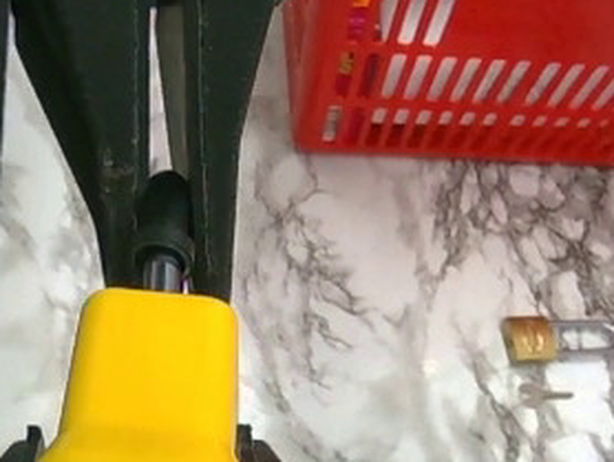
Are the camera and the surface at (x=604, y=36) separated by more than 0.3m?
A) No B) Yes
B) Yes
From where this photo was taken, how far away is the surface at (x=535, y=361)?
A) 2.453m B) 0.553m C) 1.165m
B) 0.553m
how far away is the surface at (x=575, y=365) from the camera in this shot
A) 0.340m B) 0.559m
B) 0.559m
The surface at (x=396, y=36) is how far from the camera?
A) 0.508m B) 0.257m
A) 0.508m
Which is nearer to the camera, would you say: the surface at (x=93, y=376) or the surface at (x=155, y=180)?
A) the surface at (x=93, y=376) B) the surface at (x=155, y=180)
A) the surface at (x=93, y=376)
